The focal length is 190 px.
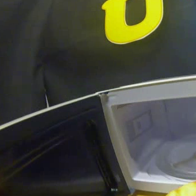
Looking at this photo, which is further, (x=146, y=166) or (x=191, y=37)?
(x=191, y=37)

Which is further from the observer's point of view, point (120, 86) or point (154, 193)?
point (120, 86)

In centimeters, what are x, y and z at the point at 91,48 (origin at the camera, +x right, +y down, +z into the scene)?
(-5.0, -24.4, 82.9)

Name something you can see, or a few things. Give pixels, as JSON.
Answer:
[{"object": "microwave door", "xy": [30, 161]}]

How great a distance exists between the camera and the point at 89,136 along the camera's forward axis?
0.281 m

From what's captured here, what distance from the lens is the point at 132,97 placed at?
25.9 cm

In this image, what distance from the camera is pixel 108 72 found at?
782 mm

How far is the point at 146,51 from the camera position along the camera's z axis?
66.4cm

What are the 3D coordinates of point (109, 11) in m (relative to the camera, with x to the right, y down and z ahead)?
(-0.007, -0.428, 0.768)

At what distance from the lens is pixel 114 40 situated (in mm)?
751

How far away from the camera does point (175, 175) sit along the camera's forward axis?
0.938 feet

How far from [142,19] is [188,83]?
56.5 centimetres

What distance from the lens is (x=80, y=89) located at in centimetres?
89.3

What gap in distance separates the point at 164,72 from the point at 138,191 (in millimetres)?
453

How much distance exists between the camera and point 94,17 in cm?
82.2

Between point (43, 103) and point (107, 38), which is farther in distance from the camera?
point (43, 103)

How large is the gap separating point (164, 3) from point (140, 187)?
0.677 meters

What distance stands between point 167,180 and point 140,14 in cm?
66.3
